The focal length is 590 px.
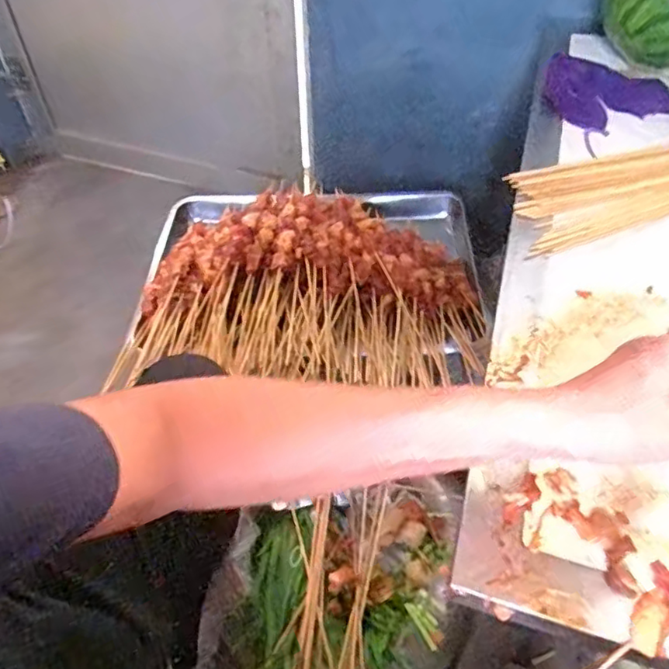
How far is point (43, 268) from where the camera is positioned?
1272mm

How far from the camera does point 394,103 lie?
3.761 feet

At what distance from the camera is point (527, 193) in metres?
0.606

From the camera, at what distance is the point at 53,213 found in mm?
1431

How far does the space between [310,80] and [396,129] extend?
22.2 centimetres

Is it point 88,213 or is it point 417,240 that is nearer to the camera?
point 417,240

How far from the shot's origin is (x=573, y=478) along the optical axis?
1.349 feet

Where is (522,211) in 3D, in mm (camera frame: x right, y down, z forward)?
(188, -124, 589)

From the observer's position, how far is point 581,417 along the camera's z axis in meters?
0.343

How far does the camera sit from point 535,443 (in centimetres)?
34.6

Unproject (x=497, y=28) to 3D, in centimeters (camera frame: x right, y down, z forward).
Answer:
(28.2, -53.3, 99.6)

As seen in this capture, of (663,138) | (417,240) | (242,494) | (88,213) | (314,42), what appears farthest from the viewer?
(88,213)

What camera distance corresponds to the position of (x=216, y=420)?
0.342 metres

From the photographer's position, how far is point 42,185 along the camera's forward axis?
1.421 m

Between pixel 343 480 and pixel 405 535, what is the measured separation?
0.342 metres

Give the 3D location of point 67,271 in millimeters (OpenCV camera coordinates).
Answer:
(-598, -142, 1281)

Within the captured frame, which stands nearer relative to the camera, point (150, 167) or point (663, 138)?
point (663, 138)

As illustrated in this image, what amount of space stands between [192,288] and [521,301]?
16.29 inches

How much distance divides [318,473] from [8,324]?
1.135m

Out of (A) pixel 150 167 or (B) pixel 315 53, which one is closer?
(B) pixel 315 53

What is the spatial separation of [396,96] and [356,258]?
1.799 ft

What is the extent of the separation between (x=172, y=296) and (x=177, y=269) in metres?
0.039

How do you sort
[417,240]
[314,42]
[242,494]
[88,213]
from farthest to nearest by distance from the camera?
[88,213] → [314,42] → [417,240] → [242,494]
